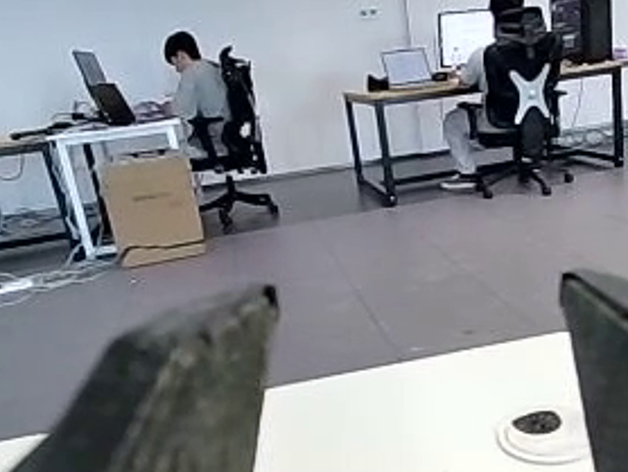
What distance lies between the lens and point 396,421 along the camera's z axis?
16.83 inches

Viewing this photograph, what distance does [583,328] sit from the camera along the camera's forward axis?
0.082 metres

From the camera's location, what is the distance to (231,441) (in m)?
0.081

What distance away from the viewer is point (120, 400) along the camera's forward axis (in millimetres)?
67

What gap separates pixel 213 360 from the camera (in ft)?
0.253

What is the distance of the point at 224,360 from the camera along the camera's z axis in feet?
0.262

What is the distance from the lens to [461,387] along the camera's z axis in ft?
1.496

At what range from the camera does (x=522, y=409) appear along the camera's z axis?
1.376 feet

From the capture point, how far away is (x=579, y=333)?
8.3 cm
